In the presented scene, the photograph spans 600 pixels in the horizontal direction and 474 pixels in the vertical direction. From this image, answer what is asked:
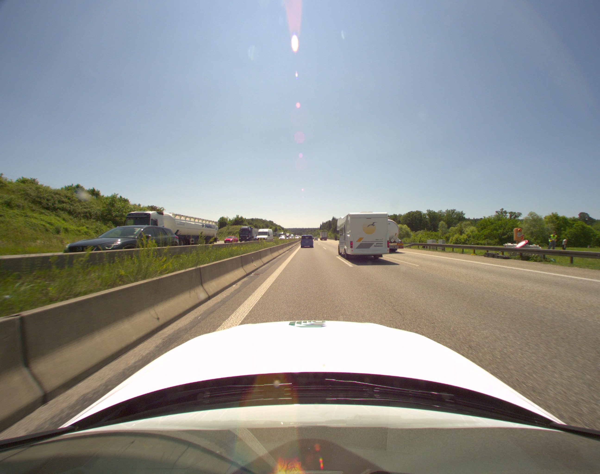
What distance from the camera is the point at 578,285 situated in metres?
6.63

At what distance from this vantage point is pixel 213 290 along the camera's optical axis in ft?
19.5

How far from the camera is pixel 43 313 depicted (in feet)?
7.62

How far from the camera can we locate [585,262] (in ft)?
40.3

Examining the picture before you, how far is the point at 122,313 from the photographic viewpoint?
326 centimetres

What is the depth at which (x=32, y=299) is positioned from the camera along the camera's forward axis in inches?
106

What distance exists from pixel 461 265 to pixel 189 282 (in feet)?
39.6

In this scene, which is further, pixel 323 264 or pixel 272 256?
pixel 272 256

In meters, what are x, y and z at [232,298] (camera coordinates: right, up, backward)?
(-1.78, -1.54, -5.57)

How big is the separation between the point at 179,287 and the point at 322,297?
3.22 metres

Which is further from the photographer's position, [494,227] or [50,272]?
[494,227]

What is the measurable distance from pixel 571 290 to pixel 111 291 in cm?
1021

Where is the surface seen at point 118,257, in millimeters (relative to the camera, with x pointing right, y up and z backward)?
(-4340, -513, -5255)

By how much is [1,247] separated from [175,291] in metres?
22.6

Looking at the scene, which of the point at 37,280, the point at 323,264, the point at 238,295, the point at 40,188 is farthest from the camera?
the point at 40,188

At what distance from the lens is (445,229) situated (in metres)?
74.7

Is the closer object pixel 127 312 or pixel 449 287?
pixel 127 312

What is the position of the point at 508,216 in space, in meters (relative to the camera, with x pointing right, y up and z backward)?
(53.85, 4.99, -59.22)

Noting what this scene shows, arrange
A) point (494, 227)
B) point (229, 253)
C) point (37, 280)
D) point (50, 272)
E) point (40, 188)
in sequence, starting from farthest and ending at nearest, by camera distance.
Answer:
point (494, 227) → point (40, 188) → point (229, 253) → point (50, 272) → point (37, 280)

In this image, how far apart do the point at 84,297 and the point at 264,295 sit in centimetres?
364

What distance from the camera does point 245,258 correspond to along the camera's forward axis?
31.7ft

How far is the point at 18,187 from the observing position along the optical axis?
86.4ft

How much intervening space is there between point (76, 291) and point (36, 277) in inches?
39.0
